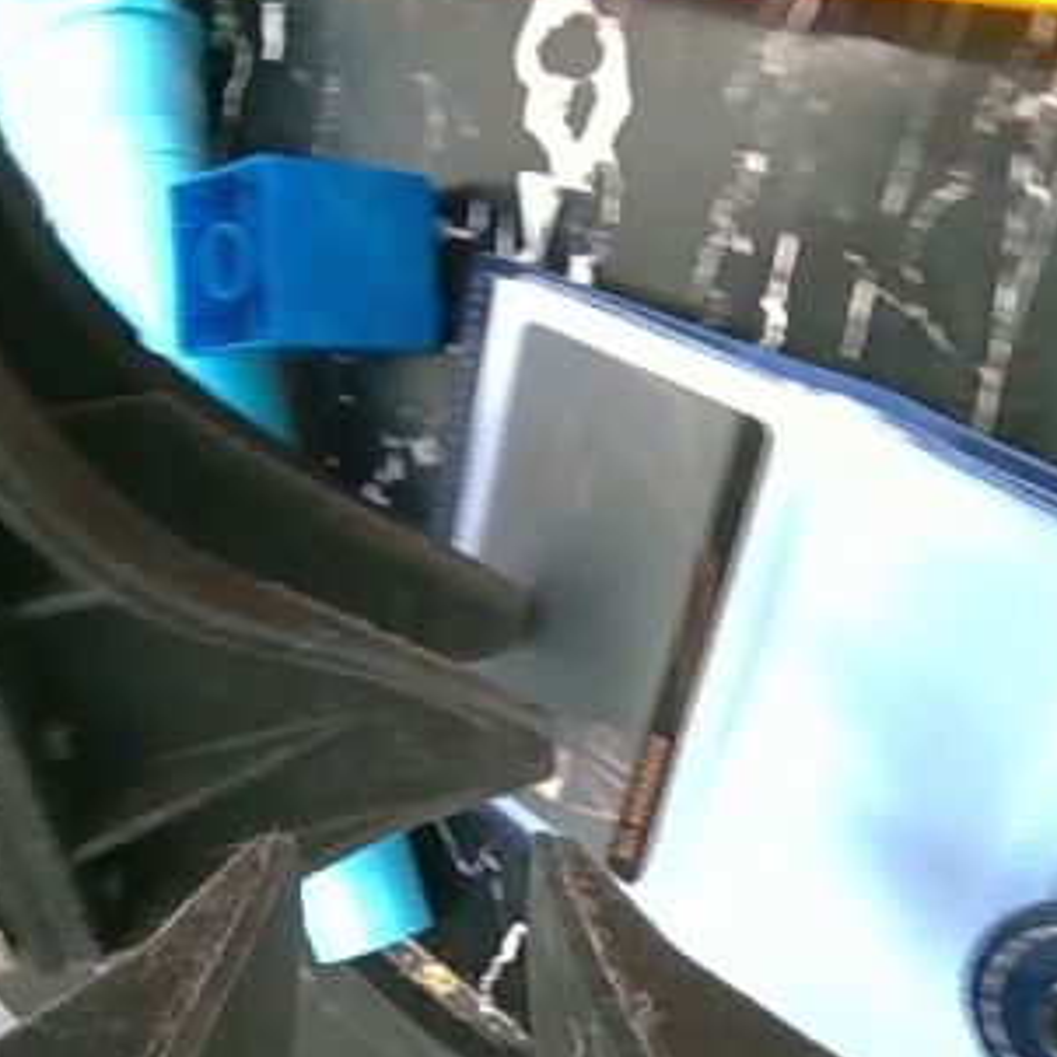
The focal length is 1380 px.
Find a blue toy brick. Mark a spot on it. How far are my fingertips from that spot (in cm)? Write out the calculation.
Where the fingertips would meet: pixel (411, 872), depth ≈ 14.9 cm
Blue toy brick: pixel (302, 253), depth ≈ 23.8 cm
Forward = object depth - fingertip depth = 23.8 - 14.9 = 8.9 cm
Right of the fingertips ≈ -2.0 cm
Down from the fingertips ≈ -9.5 cm
Total distance = sqrt(forward^2 + right^2 + down^2) = sqrt(8.9^2 + (-2.0)^2 + (-9.5)^2) = 13.2 cm
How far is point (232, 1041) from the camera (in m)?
0.098
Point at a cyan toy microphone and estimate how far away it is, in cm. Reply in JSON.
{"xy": [85, 47], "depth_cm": 28.2}
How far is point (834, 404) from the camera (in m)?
0.194
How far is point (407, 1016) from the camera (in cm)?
31.3
